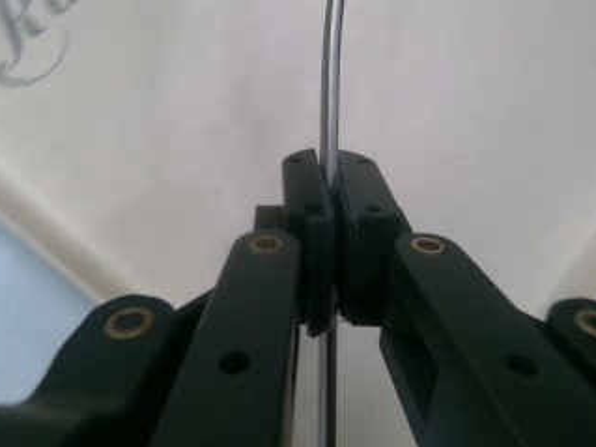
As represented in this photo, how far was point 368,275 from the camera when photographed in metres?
0.086

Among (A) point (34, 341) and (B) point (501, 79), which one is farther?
(B) point (501, 79)

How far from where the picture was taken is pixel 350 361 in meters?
0.142

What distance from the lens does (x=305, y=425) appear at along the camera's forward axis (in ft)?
0.446

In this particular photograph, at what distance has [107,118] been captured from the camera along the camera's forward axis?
0.448ft

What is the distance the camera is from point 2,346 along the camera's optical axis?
0.128m

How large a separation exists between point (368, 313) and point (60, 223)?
0.336 feet

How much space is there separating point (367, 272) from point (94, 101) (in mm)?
110

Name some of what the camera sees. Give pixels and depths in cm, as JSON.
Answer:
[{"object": "tray", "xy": [501, 122], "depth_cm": 16.1}]

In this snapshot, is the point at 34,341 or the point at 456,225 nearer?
the point at 34,341

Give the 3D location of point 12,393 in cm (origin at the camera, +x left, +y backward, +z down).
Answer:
(9.0, -12.7, 5.4)

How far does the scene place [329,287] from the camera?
0.087m

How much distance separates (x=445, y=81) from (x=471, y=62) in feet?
0.048

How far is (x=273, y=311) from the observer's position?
0.062 m

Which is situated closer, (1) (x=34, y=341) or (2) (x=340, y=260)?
(2) (x=340, y=260)

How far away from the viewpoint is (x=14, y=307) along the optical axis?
0.129m

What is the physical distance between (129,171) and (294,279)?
9.1 cm

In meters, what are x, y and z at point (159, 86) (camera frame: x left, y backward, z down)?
(0.048, -0.141, -0.047)
